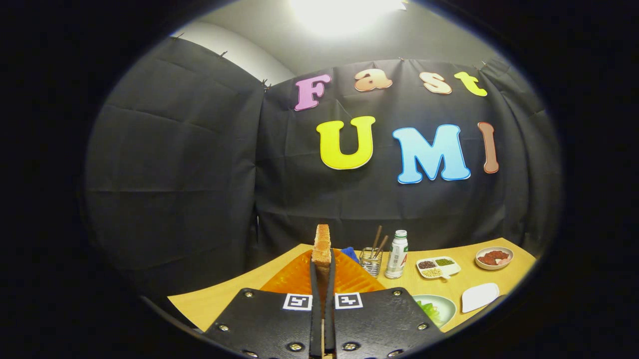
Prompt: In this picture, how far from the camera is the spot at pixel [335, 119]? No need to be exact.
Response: 84cm

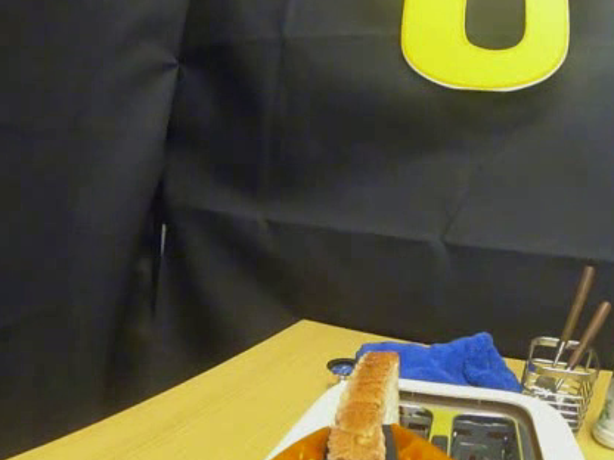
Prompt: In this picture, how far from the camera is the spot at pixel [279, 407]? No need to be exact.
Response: 50cm

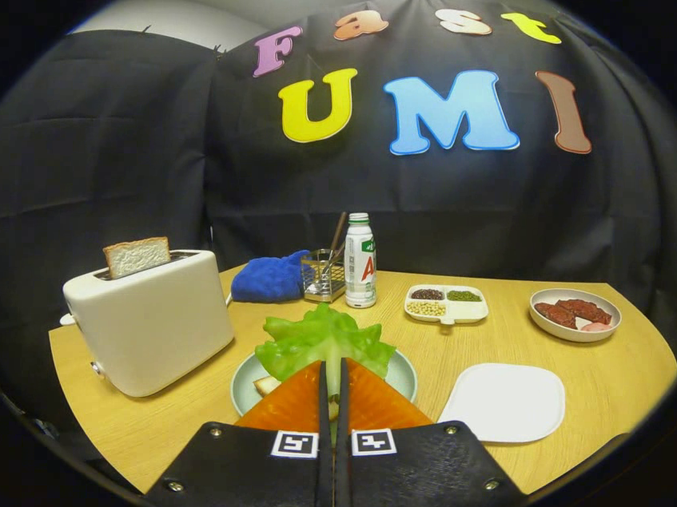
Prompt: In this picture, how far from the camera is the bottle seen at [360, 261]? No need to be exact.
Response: 49cm

